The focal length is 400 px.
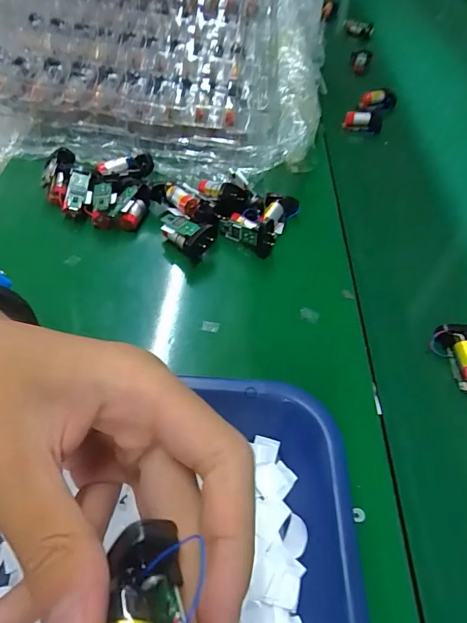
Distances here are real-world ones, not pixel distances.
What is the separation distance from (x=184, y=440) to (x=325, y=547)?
13.8 centimetres

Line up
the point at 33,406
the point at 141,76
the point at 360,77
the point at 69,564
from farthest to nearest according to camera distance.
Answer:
the point at 360,77 → the point at 141,76 → the point at 33,406 → the point at 69,564

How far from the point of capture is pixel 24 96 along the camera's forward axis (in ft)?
1.186

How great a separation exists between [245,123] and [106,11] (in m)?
0.274

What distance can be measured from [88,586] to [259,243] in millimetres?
292

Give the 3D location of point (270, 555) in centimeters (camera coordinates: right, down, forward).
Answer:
(2.0, 12.8, 20.9)

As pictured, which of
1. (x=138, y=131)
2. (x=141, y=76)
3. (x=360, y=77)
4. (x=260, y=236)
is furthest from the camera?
(x=360, y=77)

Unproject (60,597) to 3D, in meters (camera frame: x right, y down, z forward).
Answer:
(-0.041, 0.069, 0.096)

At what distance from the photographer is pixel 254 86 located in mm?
440

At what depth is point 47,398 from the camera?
0.126m

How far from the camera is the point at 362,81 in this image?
2.128 ft

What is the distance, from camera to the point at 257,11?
534 millimetres

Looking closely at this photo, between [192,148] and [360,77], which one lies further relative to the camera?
[360,77]

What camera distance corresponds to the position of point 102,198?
0.344 metres

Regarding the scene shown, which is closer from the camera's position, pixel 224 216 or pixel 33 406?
pixel 33 406

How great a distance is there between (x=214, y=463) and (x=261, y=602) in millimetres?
126

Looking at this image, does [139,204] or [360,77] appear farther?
[360,77]

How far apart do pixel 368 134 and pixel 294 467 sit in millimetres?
463

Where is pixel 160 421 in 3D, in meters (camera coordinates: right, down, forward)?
(-0.022, 0.033, 0.120)

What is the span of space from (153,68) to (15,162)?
0.176m

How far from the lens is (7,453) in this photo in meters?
0.117

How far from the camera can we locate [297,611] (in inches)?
7.67

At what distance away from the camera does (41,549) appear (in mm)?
103
